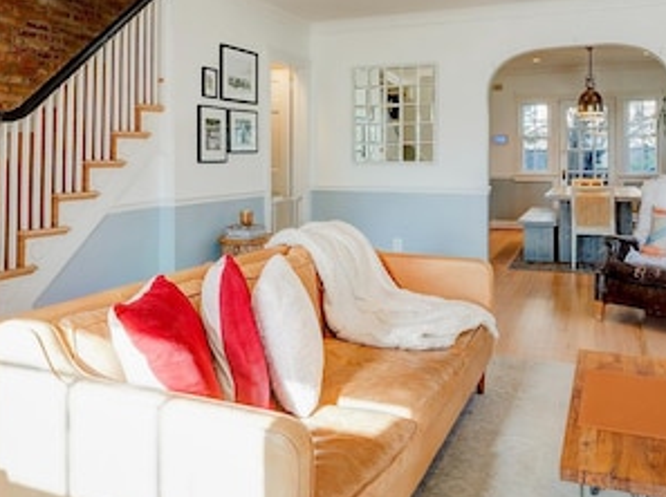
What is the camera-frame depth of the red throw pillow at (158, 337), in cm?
158.4
